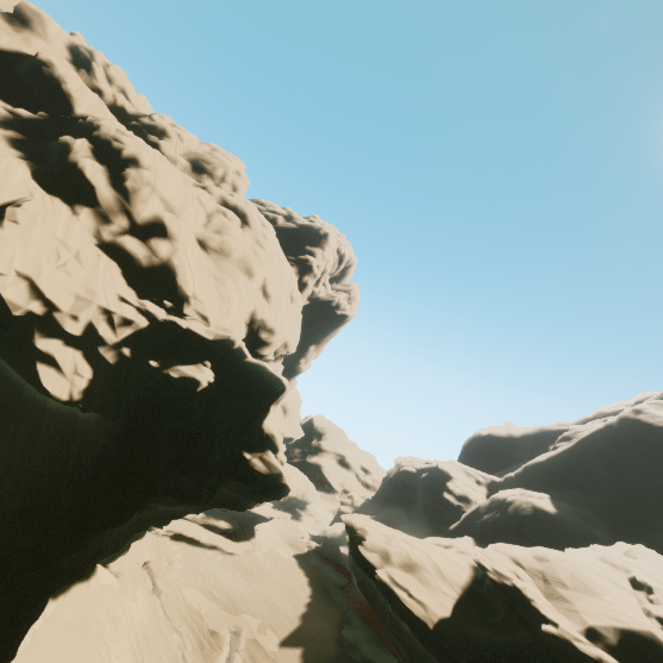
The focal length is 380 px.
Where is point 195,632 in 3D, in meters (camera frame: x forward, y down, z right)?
(33.94, 25.81, -11.73)

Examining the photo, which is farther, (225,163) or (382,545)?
(225,163)

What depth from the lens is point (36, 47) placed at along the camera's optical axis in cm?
3114

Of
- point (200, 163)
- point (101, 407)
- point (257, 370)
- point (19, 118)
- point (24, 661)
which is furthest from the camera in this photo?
point (200, 163)

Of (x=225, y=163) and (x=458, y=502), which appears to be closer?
(x=225, y=163)

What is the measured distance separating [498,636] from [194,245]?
27257 millimetres

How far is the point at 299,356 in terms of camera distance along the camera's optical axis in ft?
218

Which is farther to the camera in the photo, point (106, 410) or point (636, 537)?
point (636, 537)

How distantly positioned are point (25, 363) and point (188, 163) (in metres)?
27.1

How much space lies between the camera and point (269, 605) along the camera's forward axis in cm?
4028

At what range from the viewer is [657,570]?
24.5 m

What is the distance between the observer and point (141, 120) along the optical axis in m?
35.8

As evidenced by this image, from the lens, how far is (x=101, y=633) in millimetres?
26203

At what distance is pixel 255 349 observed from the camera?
29.3 m

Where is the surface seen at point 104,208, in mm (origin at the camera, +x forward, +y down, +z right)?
(21874, -7200, -13253)

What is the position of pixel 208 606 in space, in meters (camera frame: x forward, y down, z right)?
(37.10, 25.82, -11.62)

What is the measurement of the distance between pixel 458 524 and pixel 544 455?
18171 millimetres

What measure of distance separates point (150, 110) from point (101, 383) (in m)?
39.0

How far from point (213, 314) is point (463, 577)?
20.8 meters

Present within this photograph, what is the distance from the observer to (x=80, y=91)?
2950 centimetres

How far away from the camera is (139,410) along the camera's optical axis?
16.9 metres

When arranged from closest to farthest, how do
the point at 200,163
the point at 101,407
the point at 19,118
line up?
the point at 101,407
the point at 19,118
the point at 200,163

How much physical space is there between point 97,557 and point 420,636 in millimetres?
16293
